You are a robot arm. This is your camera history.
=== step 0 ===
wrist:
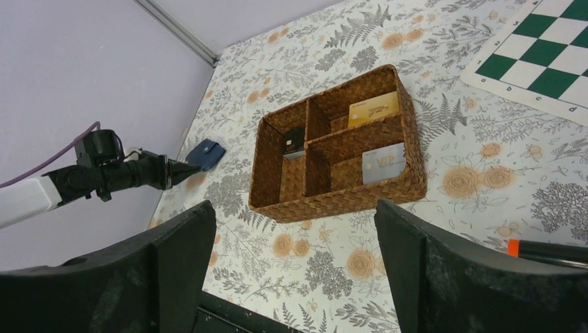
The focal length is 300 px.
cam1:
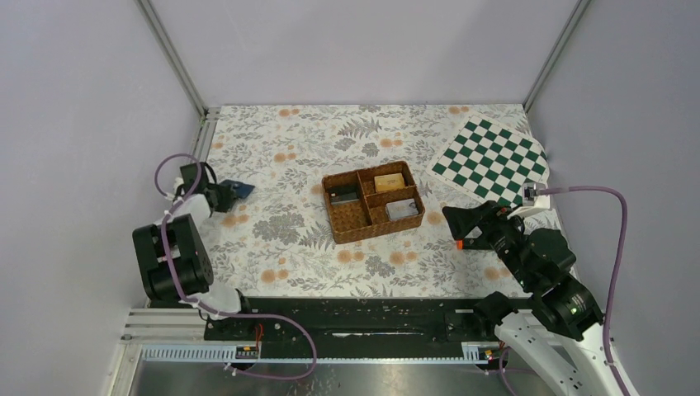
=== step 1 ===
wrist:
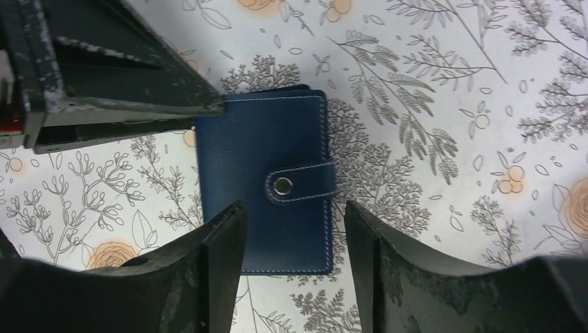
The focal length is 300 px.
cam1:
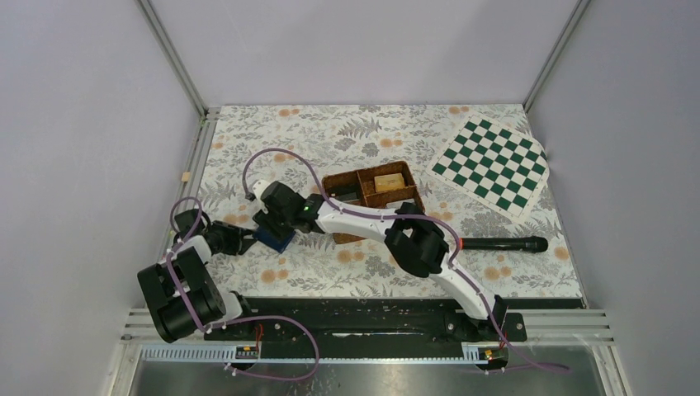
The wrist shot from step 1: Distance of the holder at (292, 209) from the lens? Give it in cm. Approximately 16.7 cm
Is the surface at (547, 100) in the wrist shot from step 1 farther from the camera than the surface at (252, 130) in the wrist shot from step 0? No
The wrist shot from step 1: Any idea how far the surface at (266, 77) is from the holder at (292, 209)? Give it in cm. Approximately 8.0 cm
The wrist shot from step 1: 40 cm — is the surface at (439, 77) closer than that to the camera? Yes
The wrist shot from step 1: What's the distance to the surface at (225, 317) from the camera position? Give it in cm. Approximately 10.8 cm
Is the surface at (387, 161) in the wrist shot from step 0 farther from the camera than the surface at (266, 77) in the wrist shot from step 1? Yes
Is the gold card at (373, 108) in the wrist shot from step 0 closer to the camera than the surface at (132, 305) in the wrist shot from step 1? No
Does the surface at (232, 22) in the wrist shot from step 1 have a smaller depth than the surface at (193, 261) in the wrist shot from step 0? No
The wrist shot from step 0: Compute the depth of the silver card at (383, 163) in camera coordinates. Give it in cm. Approximately 44.9 cm
